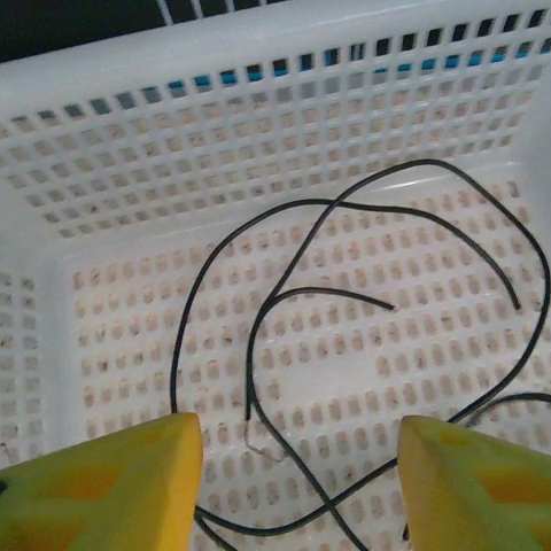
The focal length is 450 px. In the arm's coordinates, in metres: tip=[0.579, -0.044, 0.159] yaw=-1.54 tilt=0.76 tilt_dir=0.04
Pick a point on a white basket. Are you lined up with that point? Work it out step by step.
White basket: pixel (270, 161)
Spot straight below the gripper: (304, 420)
Gap right in the image: about -0.016 m
Gap up in the image: about 0.124 m
Image right, in the arm's axes = (cos(yaw), sin(yaw)) = (cos(-1.54), sin(-1.54)) = (0.031, -1.000)
Image up, in the arm's axes = (-sin(yaw), cos(yaw)) = (1.000, 0.031)
Move = gap right * image right + gap up * image up = -0.016 * (0.031, -1.000) + 0.124 * (1.000, 0.031) = (0.124, 0.020) m
New position = tip + move = (0.579, -0.044) + (0.124, 0.020) = (0.703, -0.024) m
Length of the move = sqrt(0.124^2 + 0.020^2) = 0.126 m
Lined up (within 0.02 m)? 0.126 >= 0.02, so no
